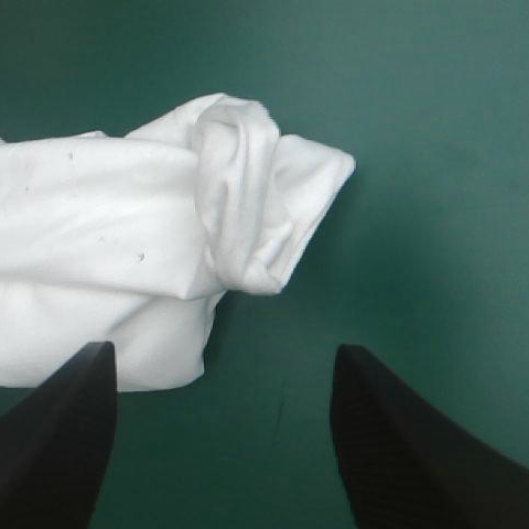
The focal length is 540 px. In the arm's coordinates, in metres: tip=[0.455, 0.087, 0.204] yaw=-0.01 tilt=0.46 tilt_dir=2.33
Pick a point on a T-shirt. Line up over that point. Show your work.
T-shirt: pixel (241, 198)
Where the gripper would land: (310, 304)
Error right in the picture ≈ -0.009 m
Error up in the picture ≈ 0.043 m
Picture right, in the arm's axes = (cos(yaw), sin(yaw)) = (cos(-0.01), sin(-0.01)) = (1.000, -0.010)
Picture up, in the arm's axes = (-sin(yaw), cos(yaw)) = (0.010, 1.000)
Move = error right × picture right + error up × picture up = -0.009 × (1.000, -0.010) + 0.043 × (0.010, 1.000) = (-0.009, 0.043) m
Target = tip + move = (0.455, 0.087) + (-0.009, 0.043) = (0.446, 0.130) m
Distance to move = √((-0.009)² + 0.043²) = 0.044 m
Lined up to begin with (within 0.02 m)? 0.044 ≥ 0.02, so no
